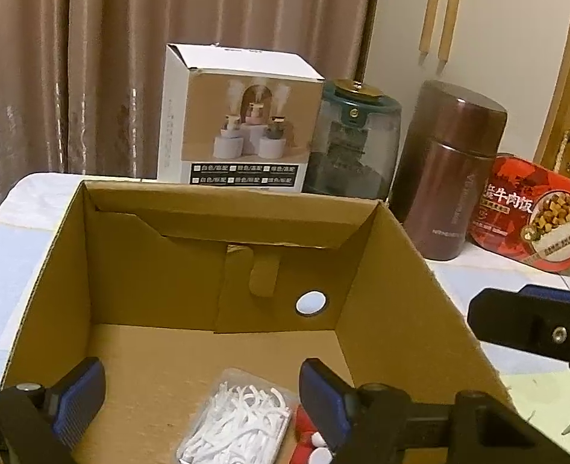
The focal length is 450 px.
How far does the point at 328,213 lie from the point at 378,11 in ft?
3.690

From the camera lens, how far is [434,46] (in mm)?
930

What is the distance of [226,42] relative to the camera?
1229 mm

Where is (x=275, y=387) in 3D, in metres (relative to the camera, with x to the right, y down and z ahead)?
(-0.004, 0.104, 0.291)

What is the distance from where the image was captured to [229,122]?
1.314ft

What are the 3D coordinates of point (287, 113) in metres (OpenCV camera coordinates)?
(0.004, -0.111, 0.417)

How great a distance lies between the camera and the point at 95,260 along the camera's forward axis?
30.1cm

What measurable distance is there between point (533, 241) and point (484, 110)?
21.9 cm

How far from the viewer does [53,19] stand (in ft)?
3.499

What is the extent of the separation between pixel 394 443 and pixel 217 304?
0.274 metres

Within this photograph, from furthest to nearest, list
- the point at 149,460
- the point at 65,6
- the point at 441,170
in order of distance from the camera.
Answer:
1. the point at 65,6
2. the point at 441,170
3. the point at 149,460

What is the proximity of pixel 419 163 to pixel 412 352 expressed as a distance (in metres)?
0.285

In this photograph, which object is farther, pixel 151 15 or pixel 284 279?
pixel 151 15

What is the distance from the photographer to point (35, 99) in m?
1.211

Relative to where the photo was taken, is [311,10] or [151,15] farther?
[311,10]

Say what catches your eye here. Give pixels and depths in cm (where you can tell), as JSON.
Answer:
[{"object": "brown flask", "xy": [452, 169], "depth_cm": 47.9}, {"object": "glass jar", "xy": [352, 142]}, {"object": "white carton", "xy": [241, 121], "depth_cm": 40.4}]

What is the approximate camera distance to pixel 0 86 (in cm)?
114.5

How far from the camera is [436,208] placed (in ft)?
1.646
